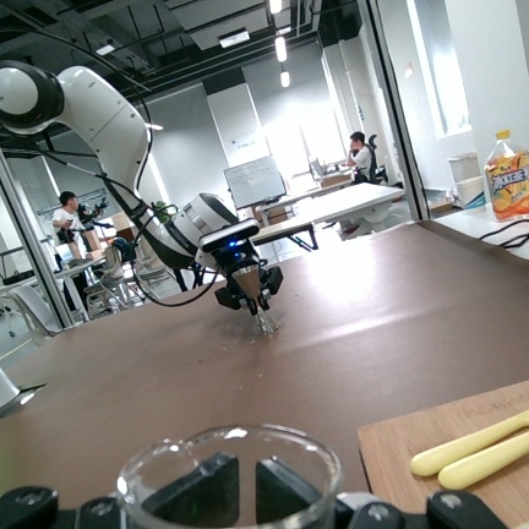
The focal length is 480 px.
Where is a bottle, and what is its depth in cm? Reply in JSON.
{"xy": [510, 172], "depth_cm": 105.0}
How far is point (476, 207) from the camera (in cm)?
128.7
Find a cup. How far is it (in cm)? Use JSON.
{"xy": [229, 507], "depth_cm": 13.1}
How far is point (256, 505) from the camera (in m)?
0.140
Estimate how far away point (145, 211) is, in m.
0.918
